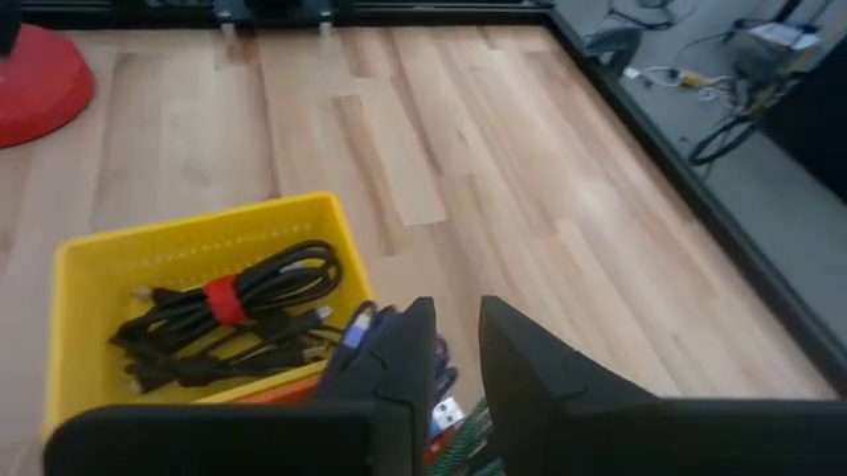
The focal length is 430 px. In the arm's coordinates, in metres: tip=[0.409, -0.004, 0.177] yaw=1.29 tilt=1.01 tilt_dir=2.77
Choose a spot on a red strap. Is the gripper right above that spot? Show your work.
Red strap: pixel (221, 298)
Spot straight below the gripper: (396, 456)
Error right in the image: about -0.107 m
Error up in the image: about 0.069 m
Image right, in the arm's axes = (cos(yaw), sin(yaw)) = (cos(1.29), sin(1.29)) = (0.277, 0.961)
Image up, in the arm's axes = (-sin(yaw), cos(yaw)) = (-0.961, 0.277)
Move = error right * image right + error up * image up = -0.107 * (0.277, 0.961) + 0.069 * (-0.961, 0.277) = (-0.096, -0.084) m
Goal = tip + move = (0.409, -0.004) + (-0.096, -0.084) = (0.313, -0.088) m
Length of the move = sqrt((-0.096)^2 + (-0.084)^2) = 0.128 m
Lined up (within 0.02 m)? 0.128 >= 0.02, so no
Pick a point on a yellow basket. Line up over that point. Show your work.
Yellow basket: pixel (178, 253)
Spot straight below the gripper: (396, 456)
Error right in the image: about -0.142 m
Error up in the image: about 0.100 m
Image right, in the arm's axes = (cos(yaw), sin(yaw)) = (cos(1.29), sin(1.29)) = (0.277, 0.961)
Image up, in the arm's axes = (-sin(yaw), cos(yaw)) = (-0.961, 0.277)
Move = error right * image right + error up * image up = -0.142 * (0.277, 0.961) + 0.100 * (-0.961, 0.277) = (-0.135, -0.109) m
Goal = tip + move = (0.409, -0.004) + (-0.135, -0.109) = (0.274, -0.113) m
Length of the move = sqrt((-0.135)^2 + (-0.109)^2) = 0.174 m
Lined up to begin with (within 0.02 m)? 0.174 >= 0.02, so no
